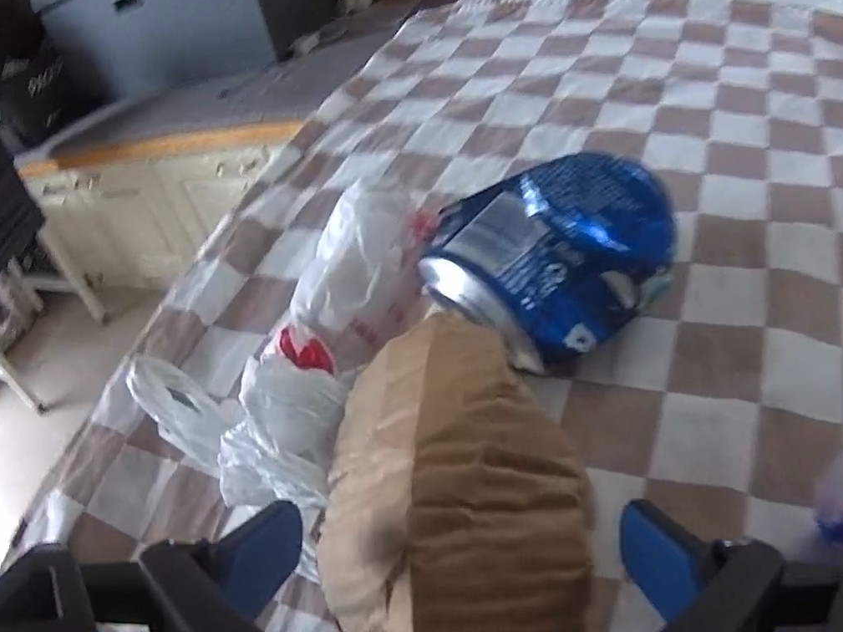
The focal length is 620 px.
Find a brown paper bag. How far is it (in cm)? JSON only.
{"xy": [454, 558], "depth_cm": 14.4}
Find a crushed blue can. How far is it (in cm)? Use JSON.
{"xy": [551, 257], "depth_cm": 22.4}
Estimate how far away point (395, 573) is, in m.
0.145
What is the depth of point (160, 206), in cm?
129.2
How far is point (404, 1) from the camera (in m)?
1.267
